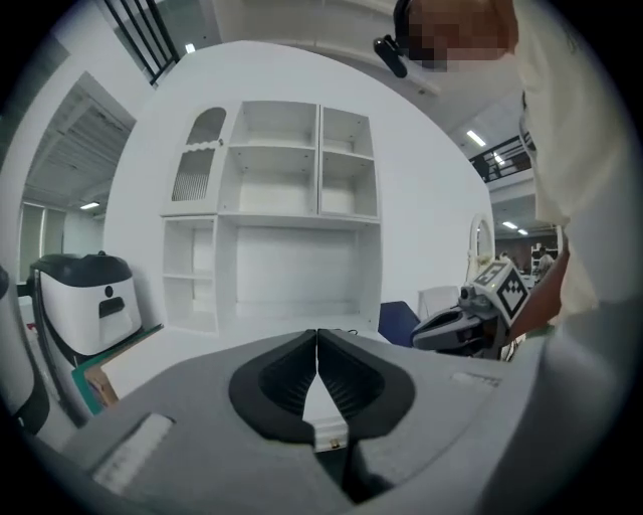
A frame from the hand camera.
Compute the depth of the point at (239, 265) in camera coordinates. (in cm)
78.6 cm
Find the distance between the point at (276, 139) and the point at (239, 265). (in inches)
32.3 in
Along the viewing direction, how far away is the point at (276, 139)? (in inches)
32.1 in
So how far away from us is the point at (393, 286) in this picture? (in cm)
95.1 cm
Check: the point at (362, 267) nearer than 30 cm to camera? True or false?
false
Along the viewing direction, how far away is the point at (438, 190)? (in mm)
1046 mm
